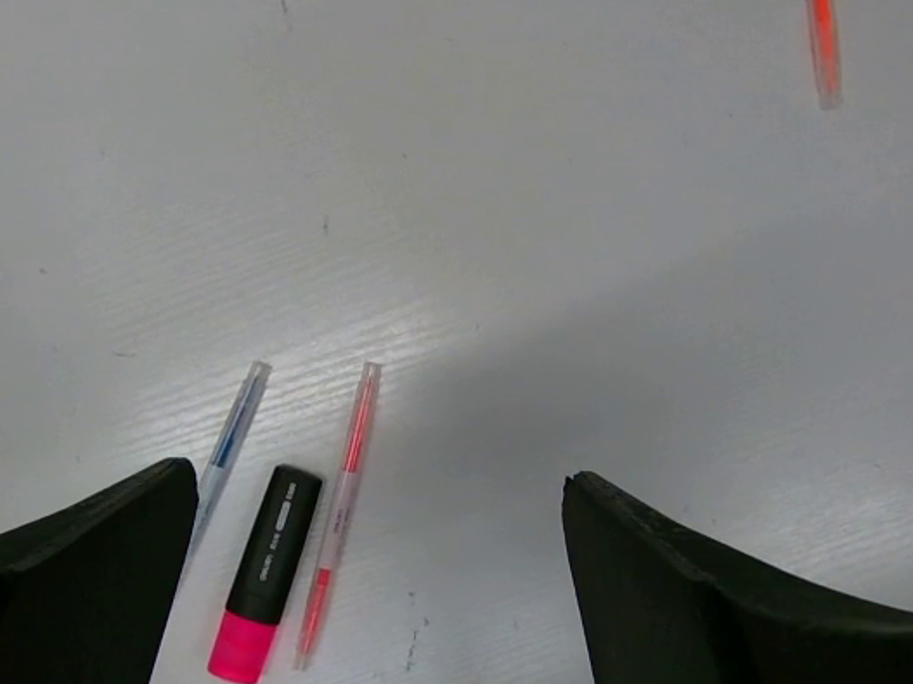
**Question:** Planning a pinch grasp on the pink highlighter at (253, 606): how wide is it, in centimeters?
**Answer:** approx. 3 centimeters

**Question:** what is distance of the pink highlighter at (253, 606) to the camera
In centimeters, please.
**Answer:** approx. 32 centimeters

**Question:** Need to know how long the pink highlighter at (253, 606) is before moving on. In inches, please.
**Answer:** approx. 4 inches

